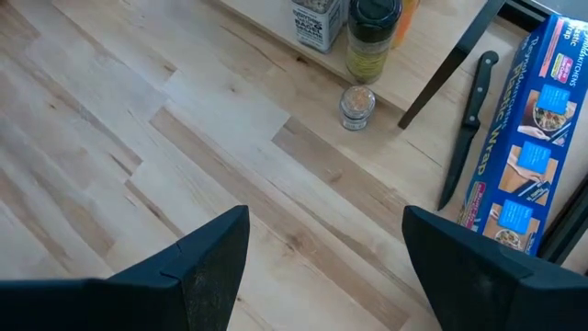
Q: Could you tell me the side and height adjustment to line the gripper up with the green-lidded jar at pixel [374, 14], in centimeters?
A: right by 5.1 centimeters, up by 8.8 centimeters
Q: What is the lateral distance, with direction, from the gripper tips to the small jar at pixel [358, 97], in centimeters?
A: right by 5.5 centimeters
Q: What is the depth gap between the gripper fingertips and the green-lidded jar at pixel [374, 14], along the approach direction only, in centimeters?
A: around 18.0 centimeters
Q: For alignment with the small jar at pixel [358, 97], how much vertical motion in the tool frame does the gripper need, in centimeters?
A: up by 1.0 centimeters
